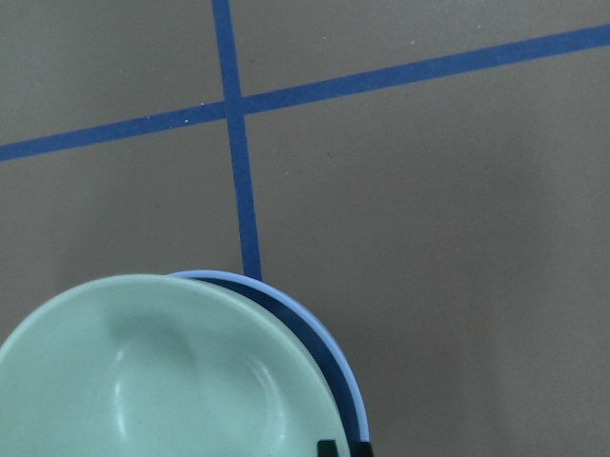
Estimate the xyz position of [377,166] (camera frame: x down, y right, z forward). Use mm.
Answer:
(-31, 37, 226)

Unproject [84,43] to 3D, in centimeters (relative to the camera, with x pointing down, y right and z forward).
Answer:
(-11.0, -13.2, 26.2)

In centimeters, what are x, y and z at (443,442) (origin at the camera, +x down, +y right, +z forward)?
(10.6, 6.8, 21.6)

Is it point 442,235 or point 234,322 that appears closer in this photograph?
point 234,322

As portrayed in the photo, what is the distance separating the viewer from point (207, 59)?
0.246 m

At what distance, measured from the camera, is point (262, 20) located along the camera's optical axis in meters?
0.240

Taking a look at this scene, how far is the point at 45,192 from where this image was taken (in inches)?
10.40

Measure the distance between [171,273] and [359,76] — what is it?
0.487 ft

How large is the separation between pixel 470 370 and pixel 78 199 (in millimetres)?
236

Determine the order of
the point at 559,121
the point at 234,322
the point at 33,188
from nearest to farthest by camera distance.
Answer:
the point at 234,322 < the point at 559,121 < the point at 33,188

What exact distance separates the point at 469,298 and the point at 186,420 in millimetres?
144

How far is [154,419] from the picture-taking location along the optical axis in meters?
0.197

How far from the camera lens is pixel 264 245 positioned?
0.776 ft

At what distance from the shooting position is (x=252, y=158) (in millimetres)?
239

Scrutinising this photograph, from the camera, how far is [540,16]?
0.212 metres

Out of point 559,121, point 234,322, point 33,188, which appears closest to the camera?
point 234,322

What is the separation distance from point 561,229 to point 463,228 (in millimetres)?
44

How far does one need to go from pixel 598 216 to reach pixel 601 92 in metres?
0.058

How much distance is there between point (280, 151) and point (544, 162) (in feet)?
0.429

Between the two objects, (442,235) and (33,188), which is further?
(33,188)

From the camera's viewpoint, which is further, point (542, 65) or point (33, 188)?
point (33, 188)

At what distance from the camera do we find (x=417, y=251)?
221 millimetres

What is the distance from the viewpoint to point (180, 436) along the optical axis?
0.196 meters
